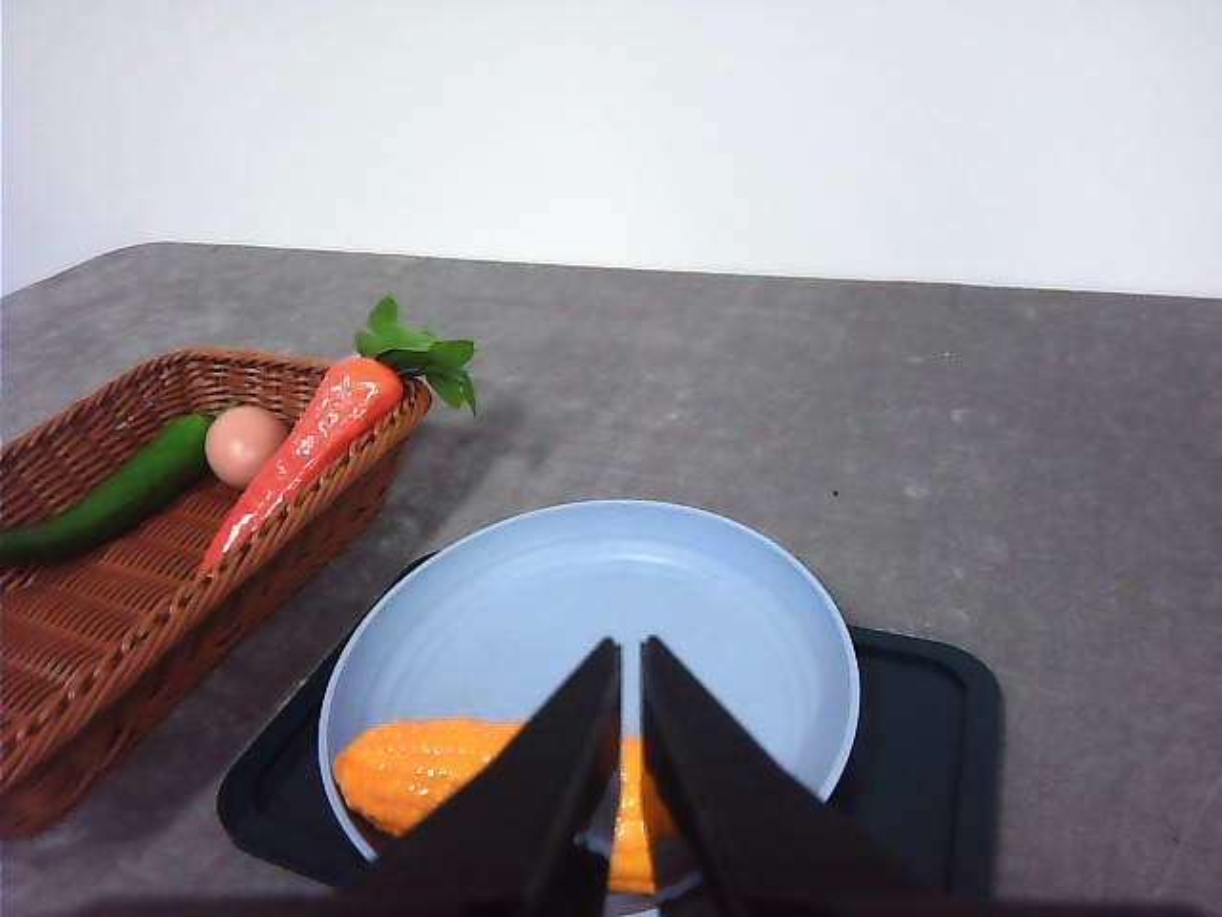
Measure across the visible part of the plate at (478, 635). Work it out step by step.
Real size: about 19.7 cm
Edges: (324, 700), (846, 630)
Size in the image = sqrt((846 - 324)^2 + (700 - 630)^2) = 527 px
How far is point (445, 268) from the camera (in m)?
0.78
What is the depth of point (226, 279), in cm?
80.8
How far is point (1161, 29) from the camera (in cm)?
51.7
